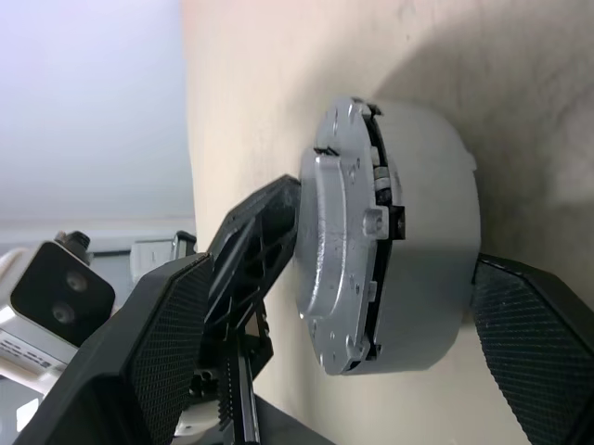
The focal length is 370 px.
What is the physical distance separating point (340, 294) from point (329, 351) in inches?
0.67

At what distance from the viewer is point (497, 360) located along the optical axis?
8.1 centimetres

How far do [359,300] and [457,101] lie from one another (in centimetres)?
6.6

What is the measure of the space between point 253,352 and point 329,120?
11.1 centimetres

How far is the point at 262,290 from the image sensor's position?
0.14 meters

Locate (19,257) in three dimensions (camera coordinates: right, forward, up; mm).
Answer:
(-109, 145, -14)

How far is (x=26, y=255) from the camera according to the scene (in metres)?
0.14

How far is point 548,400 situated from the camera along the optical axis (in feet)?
0.22

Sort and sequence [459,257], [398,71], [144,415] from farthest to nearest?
[398,71]
[459,257]
[144,415]

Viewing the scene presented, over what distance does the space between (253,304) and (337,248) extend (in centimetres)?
5.7

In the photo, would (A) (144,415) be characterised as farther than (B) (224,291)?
No

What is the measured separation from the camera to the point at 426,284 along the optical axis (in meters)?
0.09

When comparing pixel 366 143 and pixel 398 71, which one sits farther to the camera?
pixel 398 71

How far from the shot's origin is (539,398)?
69mm

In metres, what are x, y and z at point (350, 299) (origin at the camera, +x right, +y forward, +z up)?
(0.014, 0.092, -0.020)

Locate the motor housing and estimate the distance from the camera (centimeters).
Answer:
(418, 241), 8.1 centimeters

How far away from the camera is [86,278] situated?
16.4 cm

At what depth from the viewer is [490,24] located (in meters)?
0.09
